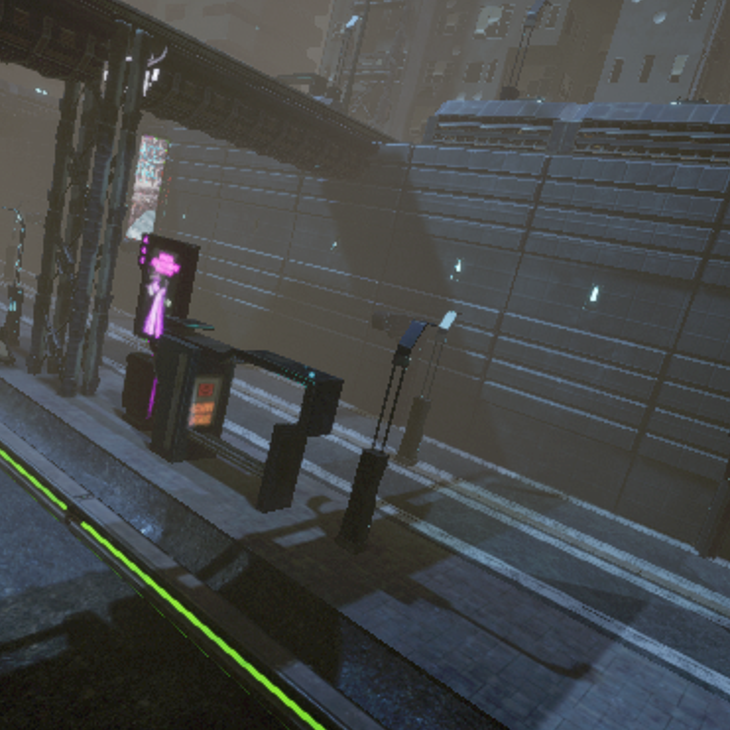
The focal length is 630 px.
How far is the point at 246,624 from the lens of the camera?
38.0ft

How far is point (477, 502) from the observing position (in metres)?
21.1

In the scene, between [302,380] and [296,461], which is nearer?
[302,380]

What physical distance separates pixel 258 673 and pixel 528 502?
13607mm

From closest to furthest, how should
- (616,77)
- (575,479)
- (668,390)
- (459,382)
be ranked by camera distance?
(668,390)
(575,479)
(459,382)
(616,77)

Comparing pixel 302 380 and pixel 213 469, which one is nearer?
pixel 302 380

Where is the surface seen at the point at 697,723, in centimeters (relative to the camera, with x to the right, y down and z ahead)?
(591, 653, 1225)

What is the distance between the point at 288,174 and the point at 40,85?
182 feet

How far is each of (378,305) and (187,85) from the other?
41.5 feet

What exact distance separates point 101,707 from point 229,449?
27.7 feet

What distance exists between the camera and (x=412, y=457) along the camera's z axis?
22.8 meters

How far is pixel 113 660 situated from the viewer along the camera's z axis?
34.7ft

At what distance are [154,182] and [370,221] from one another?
55.9 ft

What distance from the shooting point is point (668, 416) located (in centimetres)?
2288

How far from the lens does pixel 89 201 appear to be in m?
19.3

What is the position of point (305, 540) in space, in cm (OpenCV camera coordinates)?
(-149, 423, 1496)

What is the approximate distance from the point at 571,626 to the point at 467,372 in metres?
13.7

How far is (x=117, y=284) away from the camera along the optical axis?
4132 cm

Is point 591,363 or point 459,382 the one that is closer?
point 591,363

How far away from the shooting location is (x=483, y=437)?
26694mm

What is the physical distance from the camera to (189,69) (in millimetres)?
20357

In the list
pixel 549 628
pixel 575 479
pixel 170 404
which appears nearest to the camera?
pixel 549 628

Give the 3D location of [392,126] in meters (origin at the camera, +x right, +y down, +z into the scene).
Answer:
(1.52, -16.06, 44.06)
